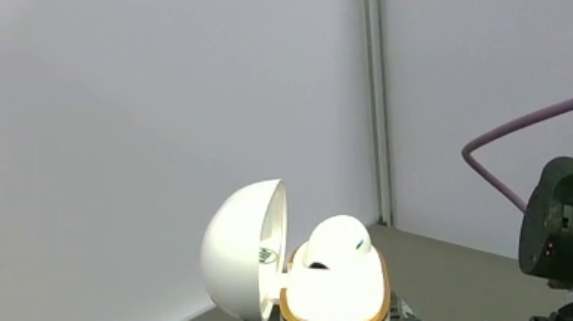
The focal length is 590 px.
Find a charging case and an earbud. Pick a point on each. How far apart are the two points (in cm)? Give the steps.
Charging case: at (335, 309), depth: about 11.5 cm
Earbud: at (340, 241), depth: about 13.5 cm
Offset in the image plane: about 1.3 cm
Depth offset = 13.5 - 11.5 = 2.0 cm
Distance = sqrt(offset in the image plane^2 + depth offset^2) = sqrt(1.3^2 + 2.0^2) = 2.4 cm
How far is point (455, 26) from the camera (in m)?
0.88
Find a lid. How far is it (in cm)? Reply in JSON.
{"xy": [243, 245], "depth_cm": 11.4}
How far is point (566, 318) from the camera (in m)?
0.41
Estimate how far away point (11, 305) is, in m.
0.65
